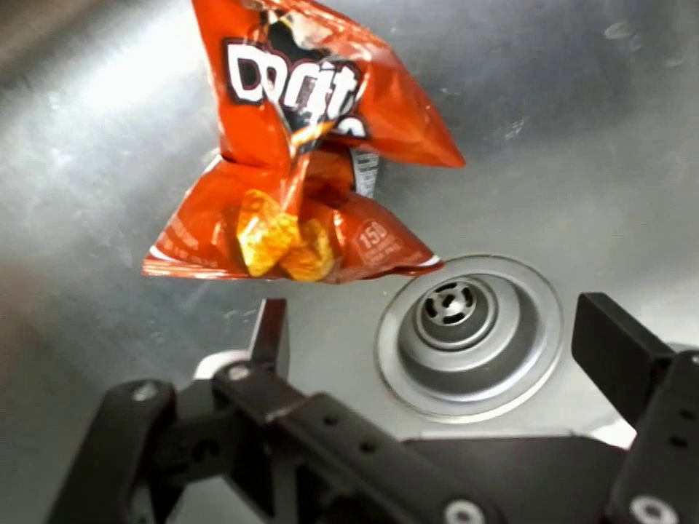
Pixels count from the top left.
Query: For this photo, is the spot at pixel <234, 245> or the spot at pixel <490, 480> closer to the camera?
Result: spot at pixel <490, 480>
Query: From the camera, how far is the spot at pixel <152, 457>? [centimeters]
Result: 9.2
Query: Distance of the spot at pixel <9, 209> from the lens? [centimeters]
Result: 24.9
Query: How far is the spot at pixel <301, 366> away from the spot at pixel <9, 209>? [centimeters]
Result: 16.7
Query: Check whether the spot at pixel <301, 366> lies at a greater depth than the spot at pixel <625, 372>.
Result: yep
